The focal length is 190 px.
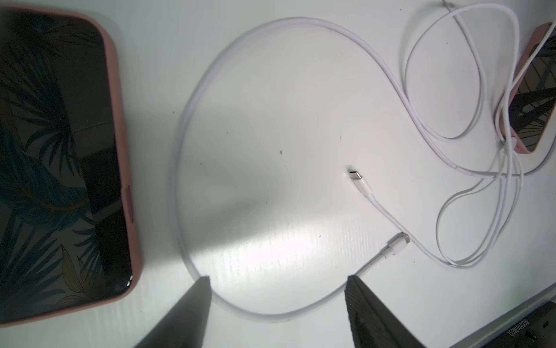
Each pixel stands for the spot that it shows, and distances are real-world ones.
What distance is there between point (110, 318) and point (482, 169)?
373 mm

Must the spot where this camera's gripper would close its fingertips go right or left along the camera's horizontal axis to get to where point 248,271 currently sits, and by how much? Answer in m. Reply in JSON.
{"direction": "left", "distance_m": 0.022}

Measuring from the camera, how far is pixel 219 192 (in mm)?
138

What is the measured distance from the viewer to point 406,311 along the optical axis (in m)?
0.20

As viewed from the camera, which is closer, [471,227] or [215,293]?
[215,293]

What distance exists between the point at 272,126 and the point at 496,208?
29.9cm

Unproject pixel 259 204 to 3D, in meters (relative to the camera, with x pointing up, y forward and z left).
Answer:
(-0.022, 0.147, 0.013)

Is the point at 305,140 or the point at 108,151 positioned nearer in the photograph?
the point at 108,151

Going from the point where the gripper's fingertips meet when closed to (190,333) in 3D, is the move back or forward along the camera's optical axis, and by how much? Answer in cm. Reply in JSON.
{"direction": "back", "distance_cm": 2.0}

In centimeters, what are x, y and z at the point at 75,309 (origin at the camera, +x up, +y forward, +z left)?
(-7.2, 10.9, 11.4)

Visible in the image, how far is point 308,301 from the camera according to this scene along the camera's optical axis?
0.539 ft

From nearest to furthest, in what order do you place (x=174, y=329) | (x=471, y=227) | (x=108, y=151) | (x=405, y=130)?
(x=174, y=329)
(x=108, y=151)
(x=405, y=130)
(x=471, y=227)

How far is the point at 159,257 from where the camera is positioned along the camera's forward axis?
12.8cm

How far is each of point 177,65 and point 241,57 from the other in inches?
1.68

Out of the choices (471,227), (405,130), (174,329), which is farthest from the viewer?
(471,227)

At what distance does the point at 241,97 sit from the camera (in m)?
0.14

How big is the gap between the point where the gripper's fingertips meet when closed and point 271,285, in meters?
0.07

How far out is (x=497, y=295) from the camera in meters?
0.25

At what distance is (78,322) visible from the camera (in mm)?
117

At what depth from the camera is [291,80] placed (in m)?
0.15

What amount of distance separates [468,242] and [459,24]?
22.6 cm

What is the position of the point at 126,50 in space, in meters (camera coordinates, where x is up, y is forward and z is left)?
(0.070, 0.118, 0.092)

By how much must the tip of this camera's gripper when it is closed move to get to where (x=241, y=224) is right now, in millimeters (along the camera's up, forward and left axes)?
(14, 49, 27)

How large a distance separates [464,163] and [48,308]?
36.3cm

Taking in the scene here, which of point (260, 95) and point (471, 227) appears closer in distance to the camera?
point (260, 95)

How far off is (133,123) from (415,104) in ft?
0.78

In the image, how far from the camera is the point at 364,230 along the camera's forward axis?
0.583ft
